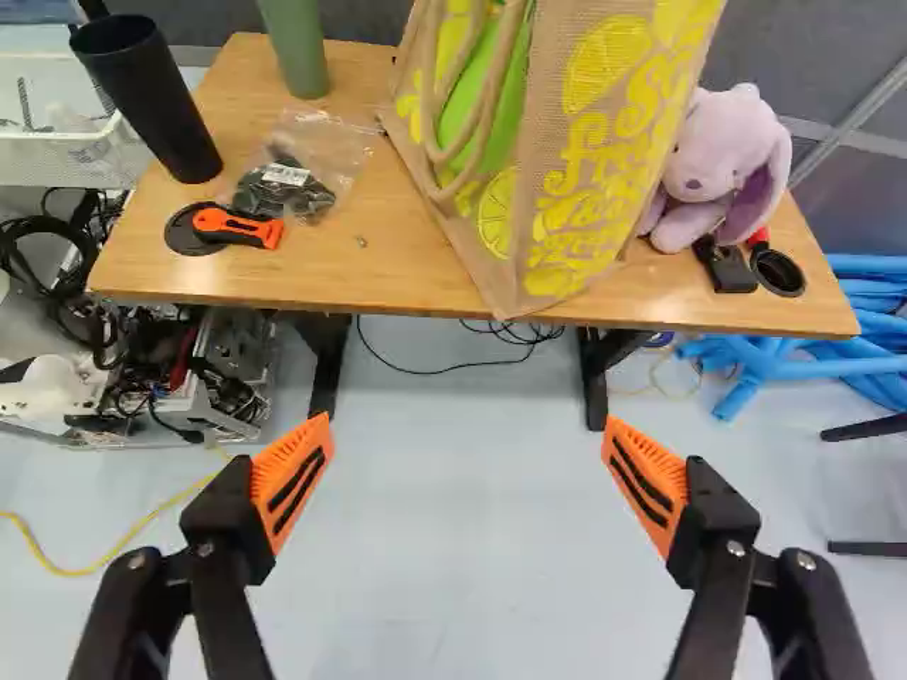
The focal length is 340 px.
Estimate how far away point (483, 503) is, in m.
0.979
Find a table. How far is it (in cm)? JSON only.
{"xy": [372, 262], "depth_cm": 44.1}
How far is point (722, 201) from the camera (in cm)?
46.1
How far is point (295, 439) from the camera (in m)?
0.153
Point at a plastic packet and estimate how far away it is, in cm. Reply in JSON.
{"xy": [305, 177], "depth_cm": 44.9}
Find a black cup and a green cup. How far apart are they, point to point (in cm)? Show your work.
Black cup: pixel (149, 98), depth ≈ 35.9 cm
Green cup: pixel (292, 47), depth ≈ 49.2 cm
Gap in the image plane ≈ 19.6 cm
Depth gap = 49.2 - 35.9 = 13.3 cm
Total distance = sqrt(gap in the image plane^2 + depth gap^2) = sqrt(19.6^2 + 13.3^2) = 23.7 cm
